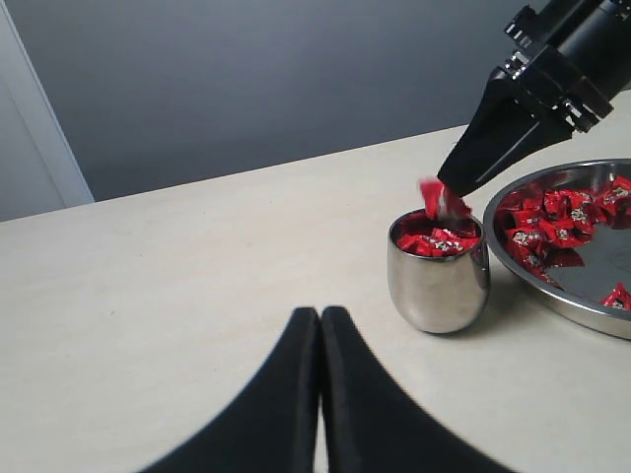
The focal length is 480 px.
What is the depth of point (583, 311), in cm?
34.4
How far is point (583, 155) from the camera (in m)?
0.609
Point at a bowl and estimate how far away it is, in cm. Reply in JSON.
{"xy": [567, 302], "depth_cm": 34.5}
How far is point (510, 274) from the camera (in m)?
0.429
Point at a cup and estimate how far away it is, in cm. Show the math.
Position in the image: (439, 281)
Edge pixels: (387, 271), (488, 271)
Size in the image = 488 - 387 = 101 px
Real size ≈ 7.3 cm
Depth = focal length · real size / size in the image = 480 · 7.3 / 101 = 34.7 cm
